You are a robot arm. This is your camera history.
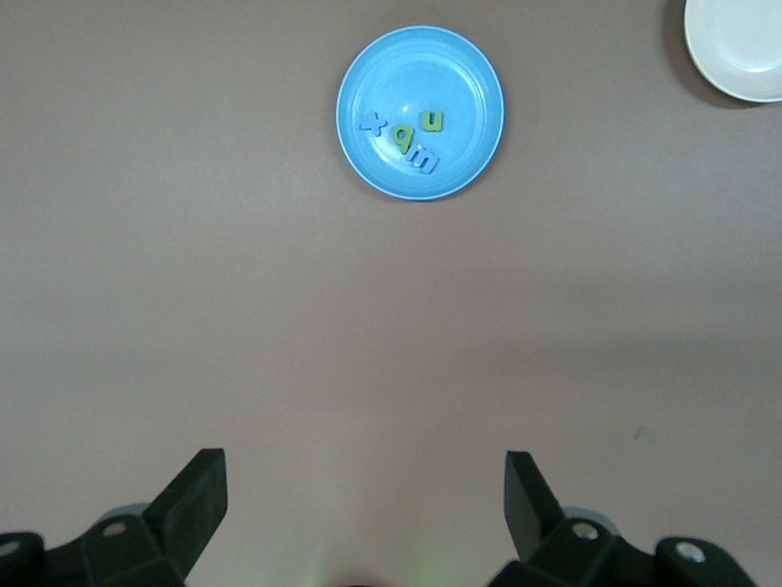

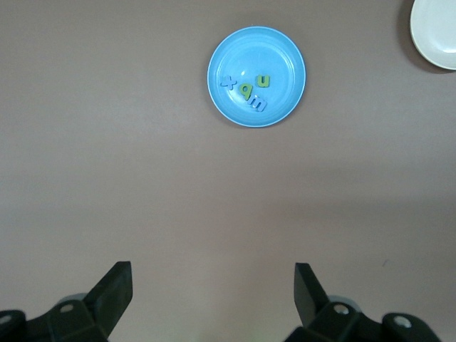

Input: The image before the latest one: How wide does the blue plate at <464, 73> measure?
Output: 200 millimetres
